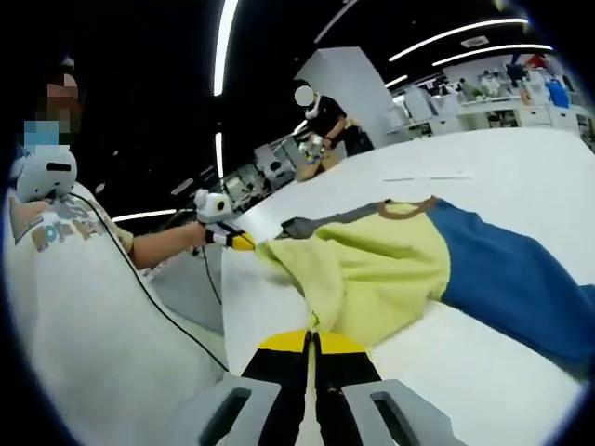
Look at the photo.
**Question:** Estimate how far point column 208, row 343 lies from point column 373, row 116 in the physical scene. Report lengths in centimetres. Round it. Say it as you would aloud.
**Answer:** three hundred twenty-four centimetres

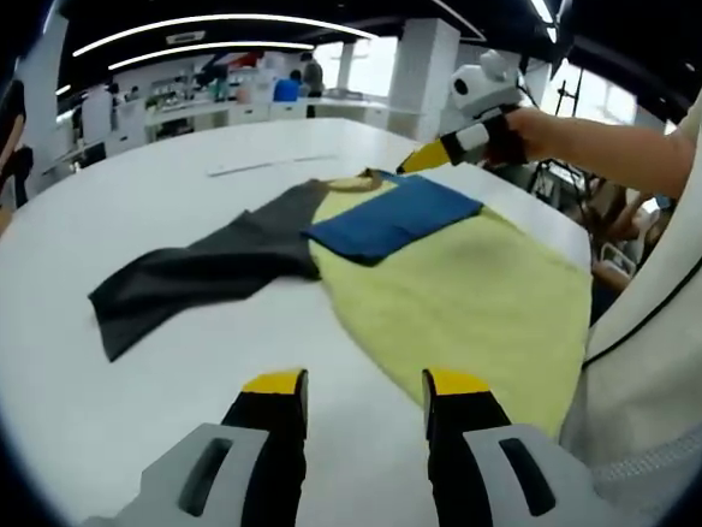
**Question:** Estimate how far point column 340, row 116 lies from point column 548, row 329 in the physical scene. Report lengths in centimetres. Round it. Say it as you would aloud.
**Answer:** three hundred thirty-two centimetres

